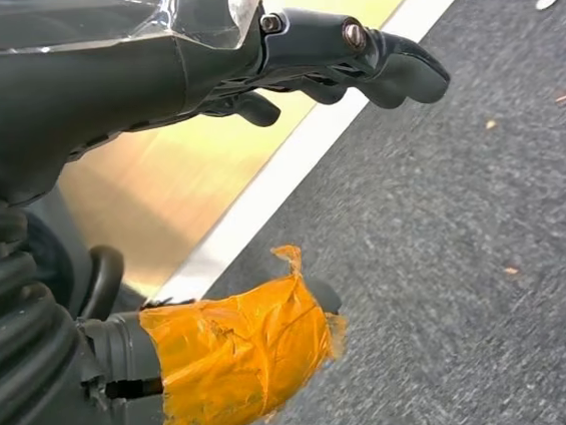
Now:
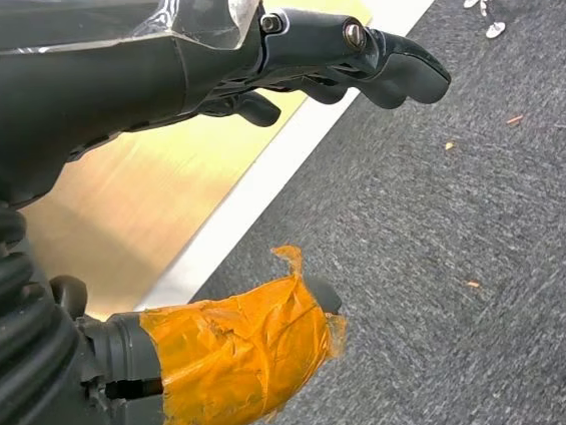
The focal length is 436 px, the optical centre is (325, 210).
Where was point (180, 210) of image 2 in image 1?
[214, 185]
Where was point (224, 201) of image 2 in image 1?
[258, 177]
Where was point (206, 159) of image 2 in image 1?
[240, 134]
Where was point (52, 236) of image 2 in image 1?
[92, 206]
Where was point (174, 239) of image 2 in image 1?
[208, 212]
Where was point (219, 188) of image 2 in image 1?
[253, 164]
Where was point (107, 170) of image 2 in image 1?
[144, 144]
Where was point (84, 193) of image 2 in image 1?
[122, 167]
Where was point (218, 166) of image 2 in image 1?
[252, 141]
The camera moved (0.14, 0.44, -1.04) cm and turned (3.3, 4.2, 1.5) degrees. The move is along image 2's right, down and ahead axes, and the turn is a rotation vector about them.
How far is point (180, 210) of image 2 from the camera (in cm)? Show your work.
Same point in image 1: (214, 185)
Lens distortion: small
Corrected for the turn = (214, 185) rotated by (-3.3, -4.2, -1.5) degrees = (179, 213)
Shift in y = 213 - 210 = 3 px, too small to triangulate
Depth by eye ≈ 83.6 cm
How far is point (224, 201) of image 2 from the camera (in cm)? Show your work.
Same point in image 1: (258, 177)
Lens distortion: small
Corrected for the turn = (258, 177) rotated by (-3.3, -4.2, -1.5) degrees = (225, 204)
Shift in y = 204 - 201 = 3 px, too small to triangulate
Depth by eye ≈ 84.7 cm
